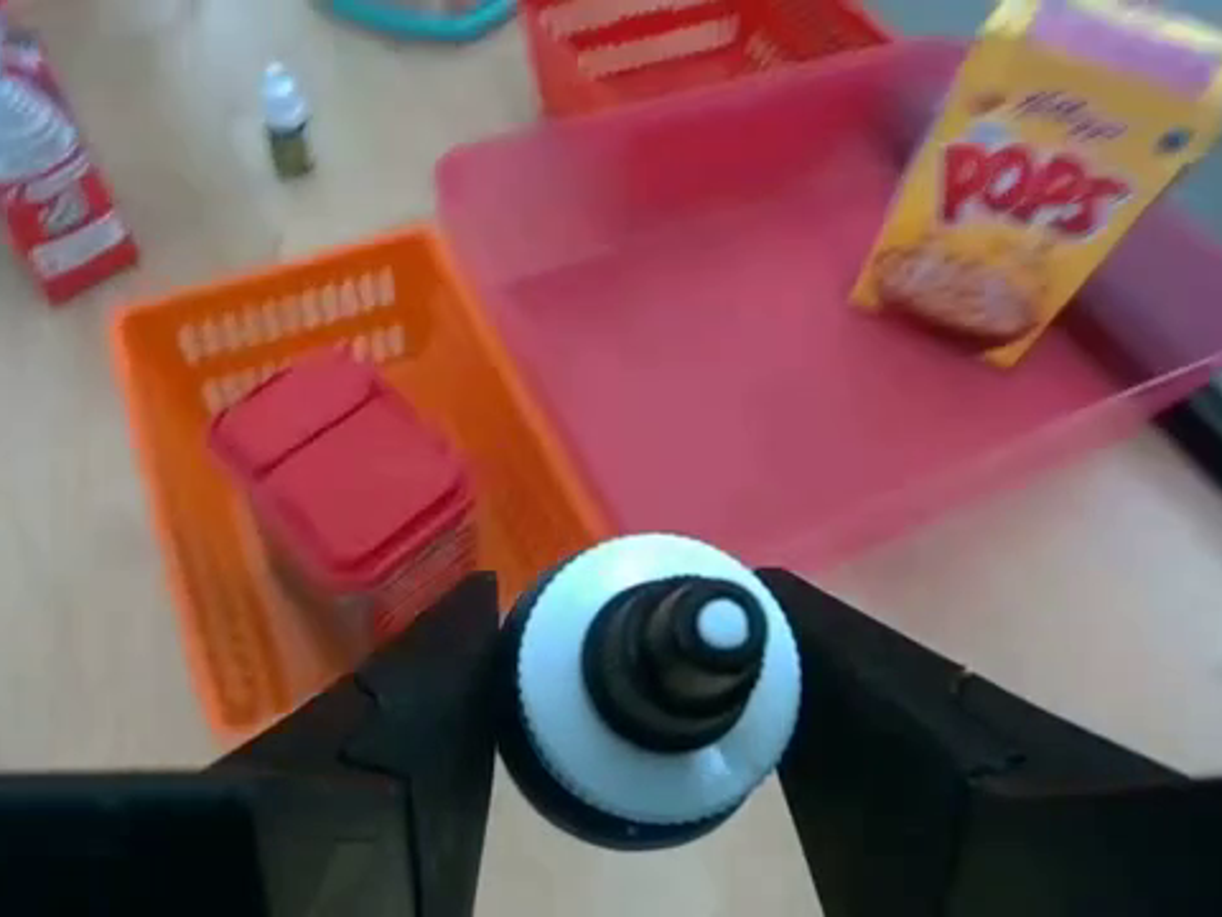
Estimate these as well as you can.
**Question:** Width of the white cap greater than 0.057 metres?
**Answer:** nope

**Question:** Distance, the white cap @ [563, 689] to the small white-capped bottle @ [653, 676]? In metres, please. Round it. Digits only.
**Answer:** 0.01

